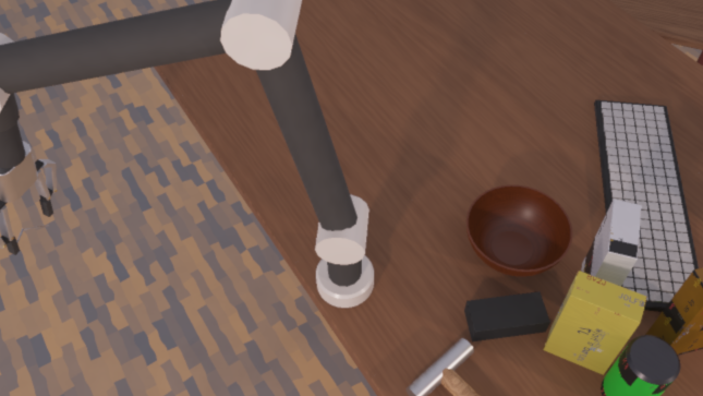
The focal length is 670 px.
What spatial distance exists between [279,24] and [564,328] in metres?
0.568

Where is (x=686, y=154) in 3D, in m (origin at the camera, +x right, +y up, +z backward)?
(0.596, 0.078, -1.190)

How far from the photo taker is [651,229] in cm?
107.7

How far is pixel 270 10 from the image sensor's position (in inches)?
24.04

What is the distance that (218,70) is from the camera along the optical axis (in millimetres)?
1344

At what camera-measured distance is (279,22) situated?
24.02 inches

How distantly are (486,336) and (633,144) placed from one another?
1.554 feet

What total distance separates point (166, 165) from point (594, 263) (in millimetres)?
1655

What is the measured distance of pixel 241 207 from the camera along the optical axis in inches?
85.00

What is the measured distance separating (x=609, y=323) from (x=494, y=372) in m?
0.186

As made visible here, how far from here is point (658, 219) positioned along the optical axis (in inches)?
42.71

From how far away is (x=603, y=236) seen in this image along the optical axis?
93.2 centimetres

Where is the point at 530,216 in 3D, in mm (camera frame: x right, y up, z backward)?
(290, -30, -1089)

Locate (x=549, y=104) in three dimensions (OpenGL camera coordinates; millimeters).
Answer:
(376, 178, -1271)

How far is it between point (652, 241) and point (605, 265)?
217 millimetres

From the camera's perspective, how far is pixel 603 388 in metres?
0.918

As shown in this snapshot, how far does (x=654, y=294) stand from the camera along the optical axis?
1004 mm
